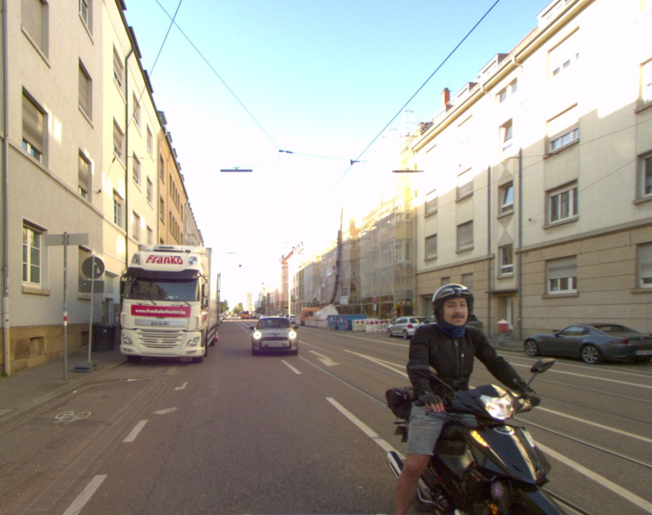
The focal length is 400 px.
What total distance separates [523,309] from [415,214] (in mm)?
13418

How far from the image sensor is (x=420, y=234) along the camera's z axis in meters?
33.3

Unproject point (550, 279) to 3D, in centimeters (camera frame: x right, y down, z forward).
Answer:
(1006, 124, 2100)

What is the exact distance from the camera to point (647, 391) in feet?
31.2

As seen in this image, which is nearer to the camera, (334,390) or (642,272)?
(334,390)

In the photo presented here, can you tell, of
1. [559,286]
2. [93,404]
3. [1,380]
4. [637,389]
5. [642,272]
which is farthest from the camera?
[559,286]

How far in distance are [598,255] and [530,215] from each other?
4400mm

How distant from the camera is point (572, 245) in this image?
1984cm

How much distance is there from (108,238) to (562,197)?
20312 millimetres

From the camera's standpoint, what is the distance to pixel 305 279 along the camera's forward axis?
68130 millimetres

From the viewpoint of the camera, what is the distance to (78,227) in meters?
12.5

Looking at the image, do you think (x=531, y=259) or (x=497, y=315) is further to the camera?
(x=497, y=315)

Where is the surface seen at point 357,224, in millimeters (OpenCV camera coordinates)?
(2775, -3237, 44511)

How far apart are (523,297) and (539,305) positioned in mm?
1128

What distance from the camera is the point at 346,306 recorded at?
4637cm

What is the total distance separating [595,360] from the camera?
13.6 meters

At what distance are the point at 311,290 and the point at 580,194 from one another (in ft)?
151

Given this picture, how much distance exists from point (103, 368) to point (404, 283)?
2841 cm

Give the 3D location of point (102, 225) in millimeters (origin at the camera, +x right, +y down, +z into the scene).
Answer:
(-9199, -1381, 15073)

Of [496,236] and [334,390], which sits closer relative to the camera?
[334,390]

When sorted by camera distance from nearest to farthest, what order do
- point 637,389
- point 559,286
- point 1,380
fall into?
point 1,380, point 637,389, point 559,286

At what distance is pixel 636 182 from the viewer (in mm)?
17530

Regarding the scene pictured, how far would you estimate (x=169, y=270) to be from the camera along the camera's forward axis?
11.0 metres
